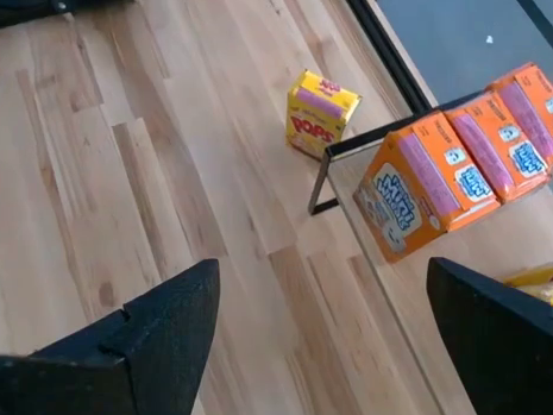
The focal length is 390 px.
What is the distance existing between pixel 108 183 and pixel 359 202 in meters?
0.345

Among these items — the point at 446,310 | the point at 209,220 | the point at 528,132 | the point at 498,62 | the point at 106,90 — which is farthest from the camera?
the point at 498,62

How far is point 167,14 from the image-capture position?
0.609m

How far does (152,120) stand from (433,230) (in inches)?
17.08

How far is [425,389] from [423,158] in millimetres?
333

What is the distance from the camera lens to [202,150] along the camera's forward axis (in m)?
0.536

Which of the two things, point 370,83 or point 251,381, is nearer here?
point 251,381

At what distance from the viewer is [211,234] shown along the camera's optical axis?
0.499 metres

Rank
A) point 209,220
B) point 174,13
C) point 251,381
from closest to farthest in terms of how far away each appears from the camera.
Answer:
point 251,381 → point 209,220 → point 174,13

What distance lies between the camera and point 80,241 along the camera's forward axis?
493 millimetres

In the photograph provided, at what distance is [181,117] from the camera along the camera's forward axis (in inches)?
21.72

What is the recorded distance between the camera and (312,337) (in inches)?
18.18

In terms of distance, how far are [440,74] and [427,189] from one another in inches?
63.31

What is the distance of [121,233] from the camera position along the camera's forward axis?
0.498m

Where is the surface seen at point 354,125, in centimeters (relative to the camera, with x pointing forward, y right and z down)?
(55.3, 11.3, -11.8)

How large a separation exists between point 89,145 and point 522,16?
1.993 meters

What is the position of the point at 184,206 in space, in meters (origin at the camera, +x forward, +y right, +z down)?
(0.510, -0.119, -0.002)

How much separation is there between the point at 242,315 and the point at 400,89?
39.7cm

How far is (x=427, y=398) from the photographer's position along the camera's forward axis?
0.442 metres

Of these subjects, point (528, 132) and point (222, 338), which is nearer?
point (528, 132)

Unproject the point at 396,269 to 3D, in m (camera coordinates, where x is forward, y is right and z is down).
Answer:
(0.339, 0.107, 0.055)

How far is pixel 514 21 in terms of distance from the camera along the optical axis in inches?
67.25

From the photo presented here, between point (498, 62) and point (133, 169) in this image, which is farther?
point (498, 62)
